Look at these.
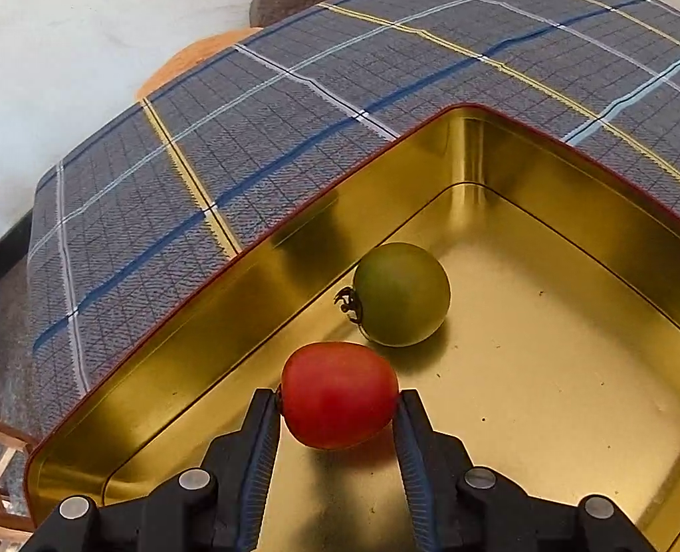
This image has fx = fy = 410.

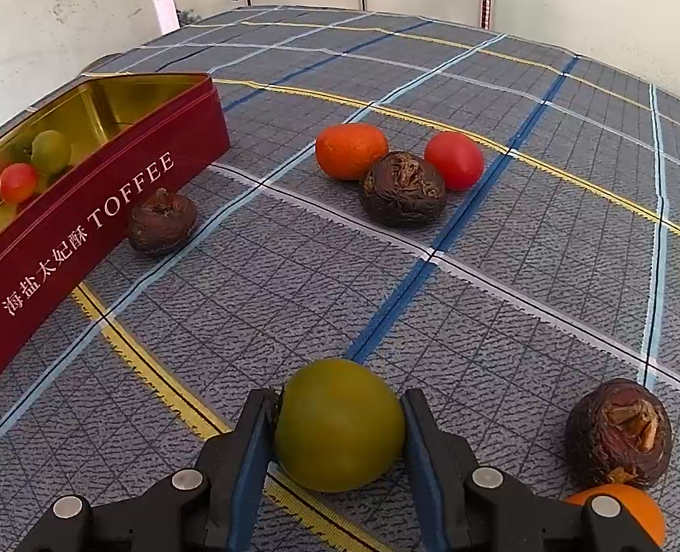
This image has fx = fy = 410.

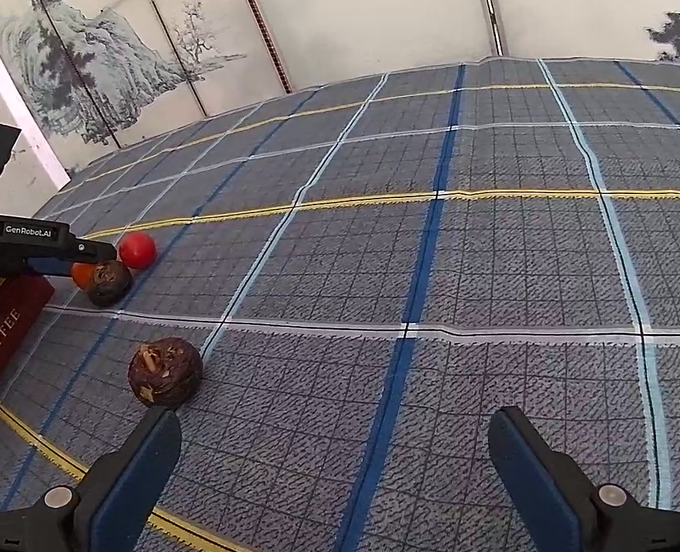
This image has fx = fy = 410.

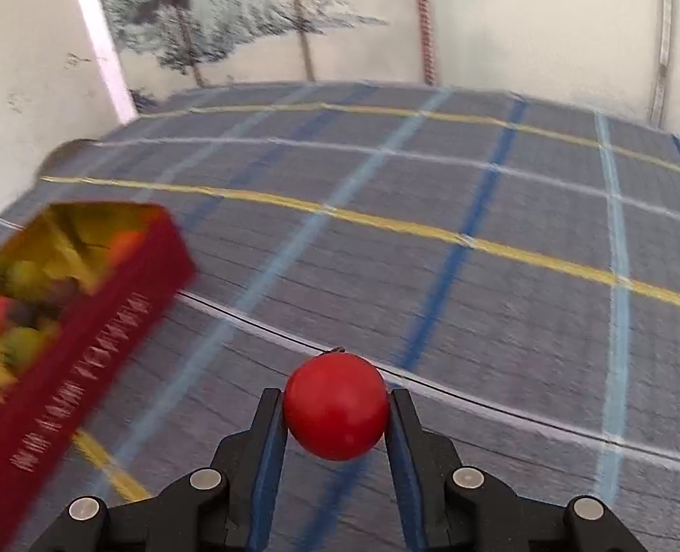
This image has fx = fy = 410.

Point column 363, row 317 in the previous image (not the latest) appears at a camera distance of 19 cm.
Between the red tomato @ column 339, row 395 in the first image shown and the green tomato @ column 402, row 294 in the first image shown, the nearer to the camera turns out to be the red tomato.
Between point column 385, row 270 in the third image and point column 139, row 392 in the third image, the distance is 14 cm.
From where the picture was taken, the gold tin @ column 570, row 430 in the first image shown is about 12 cm away.
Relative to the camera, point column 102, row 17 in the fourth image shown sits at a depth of 131 cm.
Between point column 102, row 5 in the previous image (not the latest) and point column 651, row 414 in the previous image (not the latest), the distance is 163 cm.
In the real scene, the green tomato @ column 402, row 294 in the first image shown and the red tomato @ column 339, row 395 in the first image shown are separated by 4 cm, point to point.
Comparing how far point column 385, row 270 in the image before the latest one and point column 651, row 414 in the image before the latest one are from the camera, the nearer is point column 651, row 414 in the image before the latest one.
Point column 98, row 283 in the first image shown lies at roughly 22 cm from the camera.
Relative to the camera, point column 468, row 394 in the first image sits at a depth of 14 cm.
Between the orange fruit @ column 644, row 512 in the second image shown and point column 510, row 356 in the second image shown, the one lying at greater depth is point column 510, row 356 in the second image shown.
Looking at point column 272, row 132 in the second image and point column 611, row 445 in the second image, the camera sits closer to point column 611, row 445 in the second image.
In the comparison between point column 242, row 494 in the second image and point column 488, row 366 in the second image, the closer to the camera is point column 242, row 494 in the second image.
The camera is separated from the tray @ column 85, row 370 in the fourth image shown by 18 cm.
